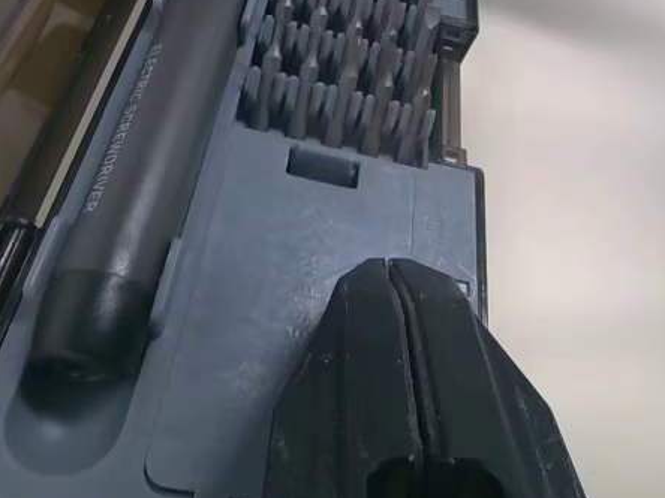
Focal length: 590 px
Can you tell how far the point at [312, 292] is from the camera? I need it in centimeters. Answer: 10.4 cm
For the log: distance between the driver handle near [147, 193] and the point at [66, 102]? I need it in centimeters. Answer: 3.8 cm
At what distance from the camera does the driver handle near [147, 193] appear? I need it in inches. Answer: 3.9 in
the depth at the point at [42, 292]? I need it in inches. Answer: 3.7 in
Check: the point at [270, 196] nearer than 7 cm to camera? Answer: nope
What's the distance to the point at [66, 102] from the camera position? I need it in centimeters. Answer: 12.1 cm
